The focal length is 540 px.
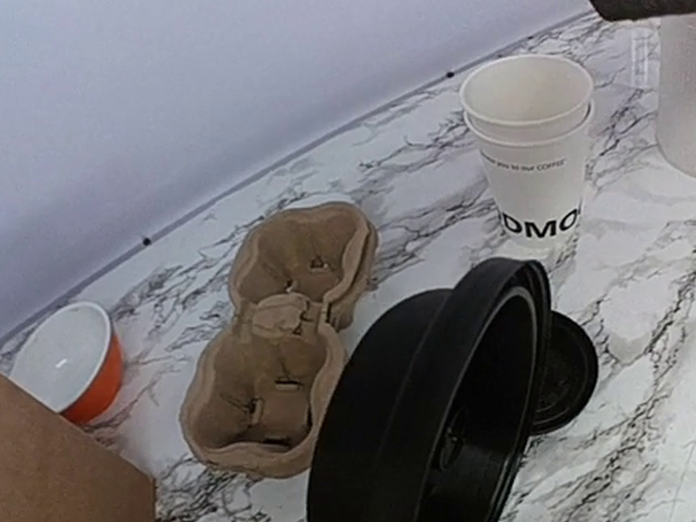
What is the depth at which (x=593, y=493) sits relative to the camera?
0.268 m

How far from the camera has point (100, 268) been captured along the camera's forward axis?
0.593 metres

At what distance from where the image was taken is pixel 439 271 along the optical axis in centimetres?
41.6

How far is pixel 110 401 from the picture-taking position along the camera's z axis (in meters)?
0.418

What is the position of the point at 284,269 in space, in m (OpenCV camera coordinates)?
(-0.051, 0.007, 0.434)

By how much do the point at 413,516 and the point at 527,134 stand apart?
11.02 inches

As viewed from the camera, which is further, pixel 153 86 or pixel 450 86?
pixel 450 86

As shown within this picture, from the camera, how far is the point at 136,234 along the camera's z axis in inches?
23.36

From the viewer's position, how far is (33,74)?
1.474 ft

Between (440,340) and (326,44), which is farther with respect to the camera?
(326,44)

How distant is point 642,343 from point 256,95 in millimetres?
446

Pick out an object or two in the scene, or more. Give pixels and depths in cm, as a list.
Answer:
- black lid (437, 435): 7.7 cm

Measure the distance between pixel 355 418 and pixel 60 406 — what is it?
0.405 m

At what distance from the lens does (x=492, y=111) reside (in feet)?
1.176

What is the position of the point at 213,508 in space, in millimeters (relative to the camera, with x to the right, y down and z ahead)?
(-93, 167, 337)

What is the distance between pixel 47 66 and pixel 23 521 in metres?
0.412

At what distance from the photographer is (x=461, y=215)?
0.448 m

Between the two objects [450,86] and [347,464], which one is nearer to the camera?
[347,464]
